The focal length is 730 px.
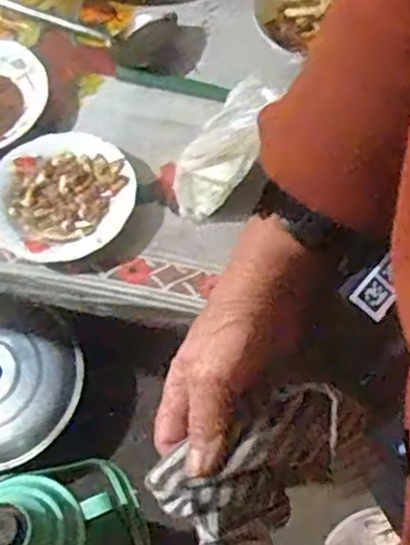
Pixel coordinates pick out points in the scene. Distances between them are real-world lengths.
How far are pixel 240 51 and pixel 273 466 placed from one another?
689mm

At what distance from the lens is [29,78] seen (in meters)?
0.961

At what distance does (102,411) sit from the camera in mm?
1217

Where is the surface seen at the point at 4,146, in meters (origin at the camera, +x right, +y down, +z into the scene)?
(-0.238, -0.148, 0.898)

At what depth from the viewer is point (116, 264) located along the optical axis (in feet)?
2.749

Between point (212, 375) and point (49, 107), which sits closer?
point (212, 375)

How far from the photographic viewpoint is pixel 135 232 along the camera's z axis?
0.849m

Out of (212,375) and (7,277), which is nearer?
(212,375)

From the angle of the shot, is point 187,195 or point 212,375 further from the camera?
point 187,195

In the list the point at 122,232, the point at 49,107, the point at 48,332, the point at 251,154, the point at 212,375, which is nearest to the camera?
the point at 212,375

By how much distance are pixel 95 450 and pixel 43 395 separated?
132mm

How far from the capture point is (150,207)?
863 millimetres

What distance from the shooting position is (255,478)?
0.420 m

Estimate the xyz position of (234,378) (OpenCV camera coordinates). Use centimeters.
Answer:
(1.7, 6.0, 40.8)

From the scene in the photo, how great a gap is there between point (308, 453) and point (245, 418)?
51 mm

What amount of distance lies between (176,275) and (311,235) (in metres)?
0.443

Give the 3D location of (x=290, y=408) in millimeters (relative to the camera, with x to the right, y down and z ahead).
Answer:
(51, 81, 427)

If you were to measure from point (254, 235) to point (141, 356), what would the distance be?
0.855 metres

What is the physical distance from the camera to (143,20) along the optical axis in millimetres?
1002

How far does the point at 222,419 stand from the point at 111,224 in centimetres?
46.4

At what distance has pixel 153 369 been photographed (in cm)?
125.3

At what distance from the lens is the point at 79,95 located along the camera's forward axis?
37.45 inches

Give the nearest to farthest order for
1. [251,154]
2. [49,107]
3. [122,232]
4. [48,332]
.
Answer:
1. [251,154]
2. [122,232]
3. [49,107]
4. [48,332]
